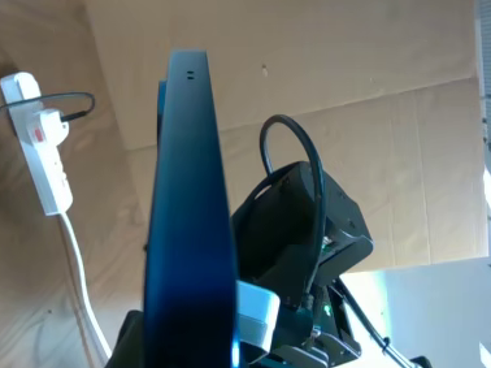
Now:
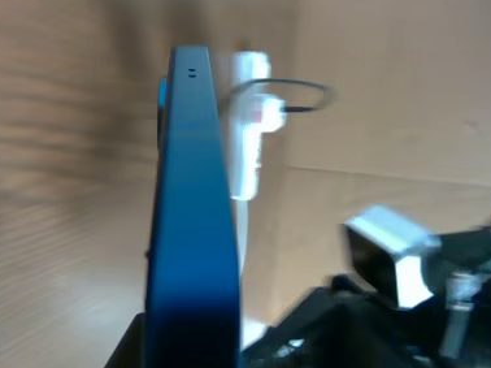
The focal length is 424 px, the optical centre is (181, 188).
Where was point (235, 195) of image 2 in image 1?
[53, 211]
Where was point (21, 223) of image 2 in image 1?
out of view
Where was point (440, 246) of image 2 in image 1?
moved
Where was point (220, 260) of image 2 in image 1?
on the gripper
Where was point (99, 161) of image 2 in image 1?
out of view
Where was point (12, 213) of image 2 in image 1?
out of view
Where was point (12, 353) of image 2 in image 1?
out of view
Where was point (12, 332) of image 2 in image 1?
out of view
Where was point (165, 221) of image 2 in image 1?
on the gripper
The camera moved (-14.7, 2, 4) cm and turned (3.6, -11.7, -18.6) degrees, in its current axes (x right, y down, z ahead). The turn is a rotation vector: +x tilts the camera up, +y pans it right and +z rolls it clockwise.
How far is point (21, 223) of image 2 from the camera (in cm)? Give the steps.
Match in image 1: out of view, so can't triangulate
Estimated depth: about 24.2 cm
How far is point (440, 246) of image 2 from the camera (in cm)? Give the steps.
Match in image 1: it moved, so can't triangulate
Estimated depth: about 19.9 cm
